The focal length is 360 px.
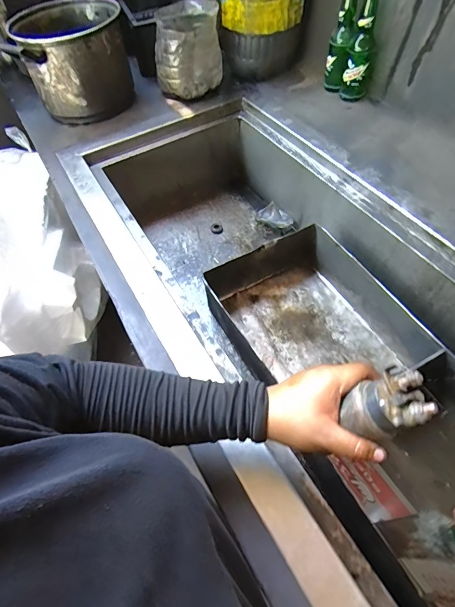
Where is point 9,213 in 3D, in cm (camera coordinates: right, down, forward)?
(-68.0, -28.1, 106.9)

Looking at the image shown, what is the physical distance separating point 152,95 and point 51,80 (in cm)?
24.5

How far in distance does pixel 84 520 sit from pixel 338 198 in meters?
0.768

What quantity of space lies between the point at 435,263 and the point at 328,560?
1.592 feet

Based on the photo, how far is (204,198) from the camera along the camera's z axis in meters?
1.028

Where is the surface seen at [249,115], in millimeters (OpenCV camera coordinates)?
(53, -472, 896)

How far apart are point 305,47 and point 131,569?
3.669 feet

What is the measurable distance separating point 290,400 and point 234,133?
812 mm

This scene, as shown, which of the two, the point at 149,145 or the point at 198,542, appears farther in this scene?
the point at 149,145

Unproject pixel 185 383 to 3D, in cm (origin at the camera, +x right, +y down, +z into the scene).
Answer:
(-4.4, 8.1, 35.8)

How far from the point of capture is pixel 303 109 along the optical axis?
0.870 metres

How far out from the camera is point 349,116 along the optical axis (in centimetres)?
82.6

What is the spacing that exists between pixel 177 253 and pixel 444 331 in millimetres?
588

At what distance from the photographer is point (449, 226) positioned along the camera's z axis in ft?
2.071

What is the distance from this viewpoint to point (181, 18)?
88.1 centimetres

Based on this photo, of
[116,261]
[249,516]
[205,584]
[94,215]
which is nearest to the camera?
[205,584]

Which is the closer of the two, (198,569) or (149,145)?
(198,569)

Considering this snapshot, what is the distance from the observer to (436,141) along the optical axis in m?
0.756

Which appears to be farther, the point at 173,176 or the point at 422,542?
the point at 173,176

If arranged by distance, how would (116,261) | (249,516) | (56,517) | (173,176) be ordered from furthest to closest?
(173,176) → (116,261) → (249,516) → (56,517)

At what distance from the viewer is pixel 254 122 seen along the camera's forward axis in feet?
2.923

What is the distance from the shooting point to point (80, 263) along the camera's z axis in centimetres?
122.0

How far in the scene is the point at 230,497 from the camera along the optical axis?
40.7 centimetres
